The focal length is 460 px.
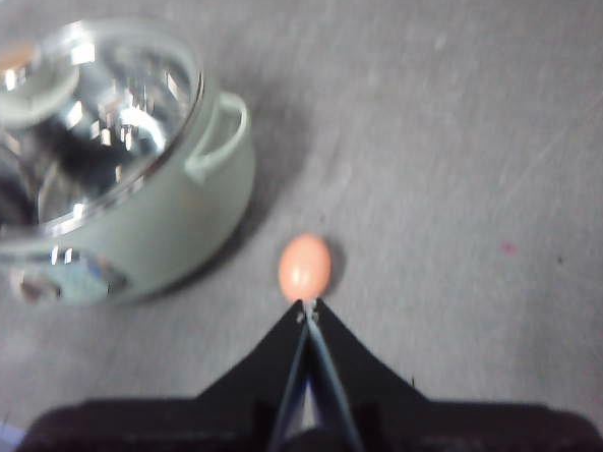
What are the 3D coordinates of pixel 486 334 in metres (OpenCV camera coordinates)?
(0.137, 0.080, 0.339)

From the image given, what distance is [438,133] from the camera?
441 millimetres

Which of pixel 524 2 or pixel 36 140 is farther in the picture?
pixel 524 2

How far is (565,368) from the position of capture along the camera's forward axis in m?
0.315

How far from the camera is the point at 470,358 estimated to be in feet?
1.095

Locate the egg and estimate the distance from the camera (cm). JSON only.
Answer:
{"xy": [303, 266], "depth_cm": 36.6}

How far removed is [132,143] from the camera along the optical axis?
0.495 metres

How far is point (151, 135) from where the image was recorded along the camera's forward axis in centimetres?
48.8

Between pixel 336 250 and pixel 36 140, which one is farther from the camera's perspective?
pixel 36 140

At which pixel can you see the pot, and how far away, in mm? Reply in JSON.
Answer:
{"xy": [109, 163], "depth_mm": 496}

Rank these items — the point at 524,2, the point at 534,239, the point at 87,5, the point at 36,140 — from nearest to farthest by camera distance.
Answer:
the point at 534,239 → the point at 36,140 → the point at 524,2 → the point at 87,5

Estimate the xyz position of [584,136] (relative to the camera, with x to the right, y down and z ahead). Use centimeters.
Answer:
(24.7, -7.8, 39.8)

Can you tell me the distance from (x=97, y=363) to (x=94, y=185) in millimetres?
185

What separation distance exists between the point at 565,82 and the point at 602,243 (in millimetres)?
171

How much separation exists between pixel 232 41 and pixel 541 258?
45.7 centimetres

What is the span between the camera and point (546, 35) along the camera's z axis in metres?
0.468

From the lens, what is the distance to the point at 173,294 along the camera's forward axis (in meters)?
0.427

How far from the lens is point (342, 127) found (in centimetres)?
47.7

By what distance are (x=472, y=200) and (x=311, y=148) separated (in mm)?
169
